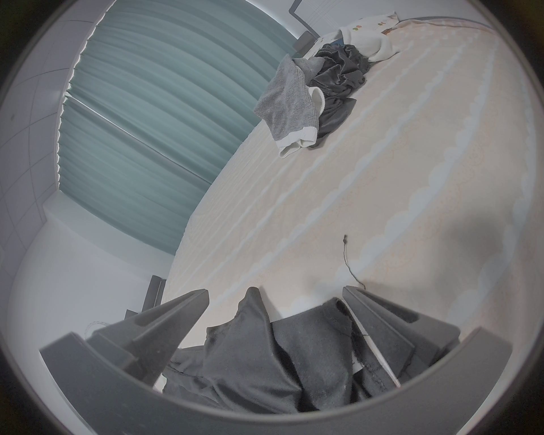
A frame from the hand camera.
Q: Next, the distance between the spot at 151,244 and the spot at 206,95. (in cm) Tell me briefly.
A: The Euclidean distance from the spot at 151,244 to the spot at 206,95 measures 222.8 cm.
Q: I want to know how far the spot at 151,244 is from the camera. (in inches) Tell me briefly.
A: The spot at 151,244 has a depth from the camera of 75.8 in.
